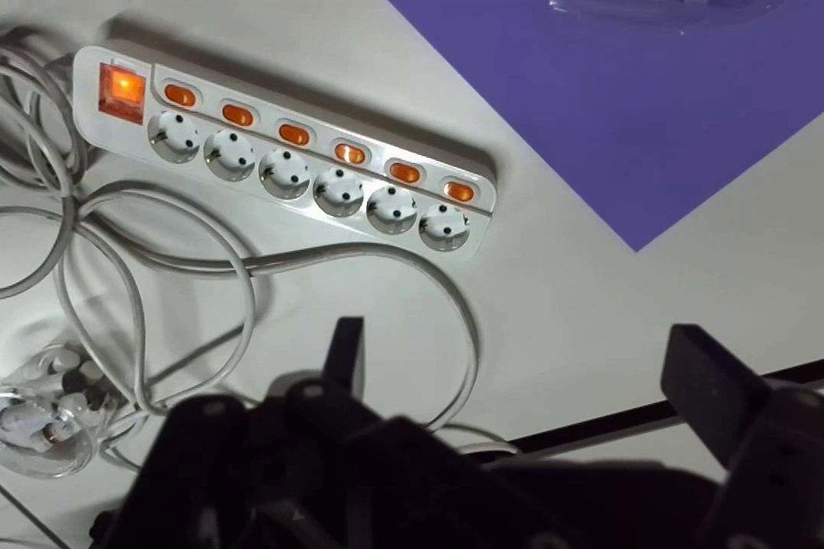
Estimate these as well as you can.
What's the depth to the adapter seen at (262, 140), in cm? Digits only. 40
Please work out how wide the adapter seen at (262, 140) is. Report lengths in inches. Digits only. 3
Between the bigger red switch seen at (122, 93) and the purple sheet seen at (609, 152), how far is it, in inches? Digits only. 14
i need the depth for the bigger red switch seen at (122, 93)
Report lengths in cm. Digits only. 39
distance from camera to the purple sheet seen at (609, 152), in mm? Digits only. 432
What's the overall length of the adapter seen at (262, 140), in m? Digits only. 0.31
